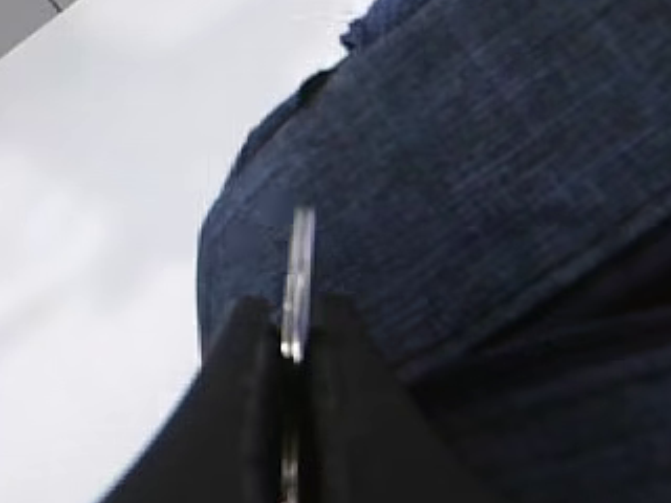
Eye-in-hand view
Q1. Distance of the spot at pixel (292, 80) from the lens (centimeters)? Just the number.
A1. 52

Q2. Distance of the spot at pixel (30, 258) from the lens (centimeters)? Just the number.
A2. 52

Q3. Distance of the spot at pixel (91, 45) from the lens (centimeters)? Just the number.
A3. 64

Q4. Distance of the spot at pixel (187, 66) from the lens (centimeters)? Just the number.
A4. 57

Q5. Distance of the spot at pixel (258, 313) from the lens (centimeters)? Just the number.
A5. 12

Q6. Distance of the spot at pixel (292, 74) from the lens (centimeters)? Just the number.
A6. 52

